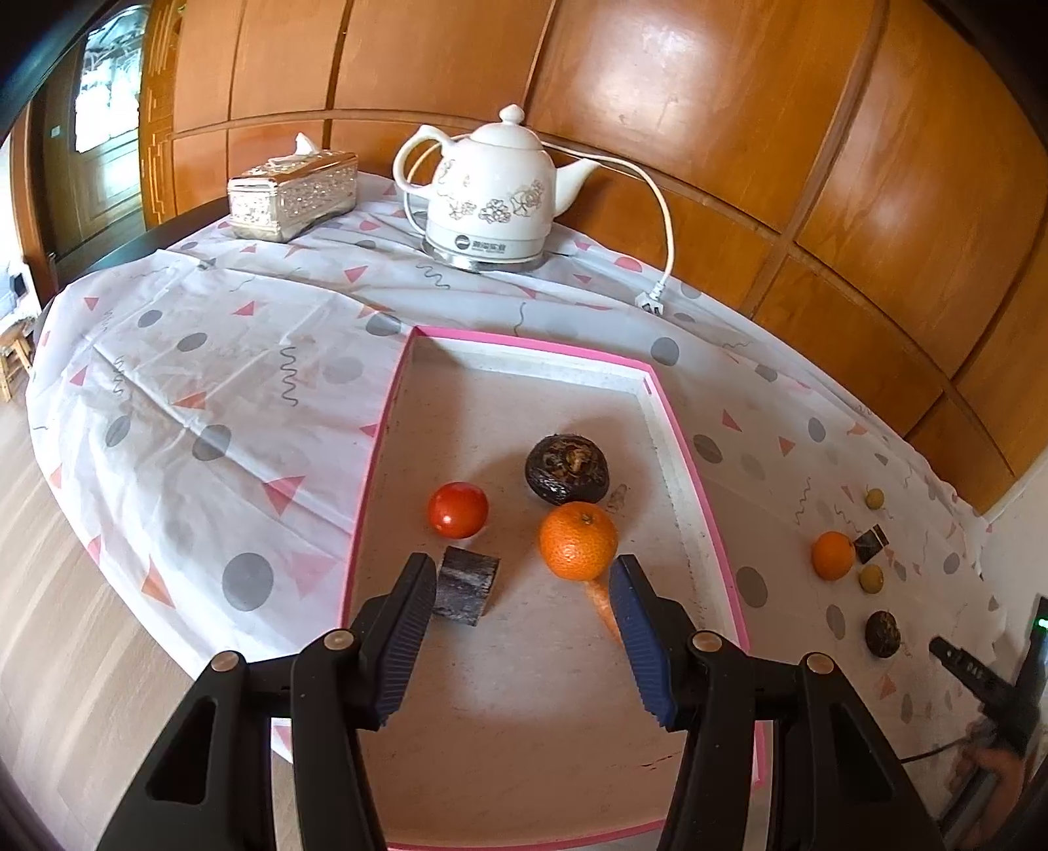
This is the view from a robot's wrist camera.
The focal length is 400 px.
Using a depth slice that isolates whichever of the tomato near <456, 509> and the white kettle is nearer, would the slice contain the white kettle?
Answer:
No.
Would a line sliding down from the top of the photo reach the white kettle before the tomato near <456, 509>?
Answer:
Yes.
